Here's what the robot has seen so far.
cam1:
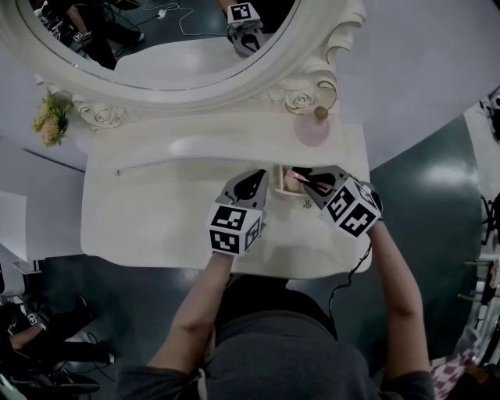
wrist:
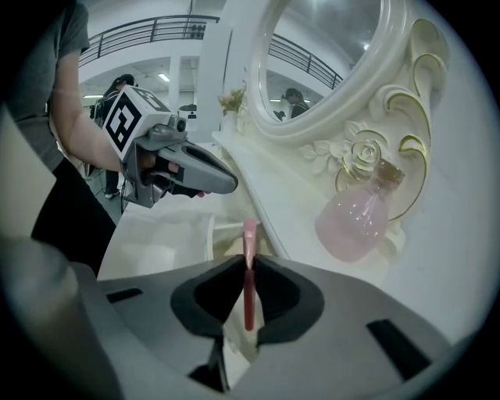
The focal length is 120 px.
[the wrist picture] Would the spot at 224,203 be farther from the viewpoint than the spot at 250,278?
yep
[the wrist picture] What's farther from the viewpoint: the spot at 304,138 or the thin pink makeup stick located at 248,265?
the spot at 304,138
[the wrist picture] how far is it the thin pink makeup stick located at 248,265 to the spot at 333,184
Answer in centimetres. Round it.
roughly 18 centimeters
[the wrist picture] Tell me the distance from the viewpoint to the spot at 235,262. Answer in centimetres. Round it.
roughly 9 centimeters
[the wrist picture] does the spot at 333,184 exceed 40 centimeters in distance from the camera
nope
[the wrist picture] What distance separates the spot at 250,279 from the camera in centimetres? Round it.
roughly 10 centimeters
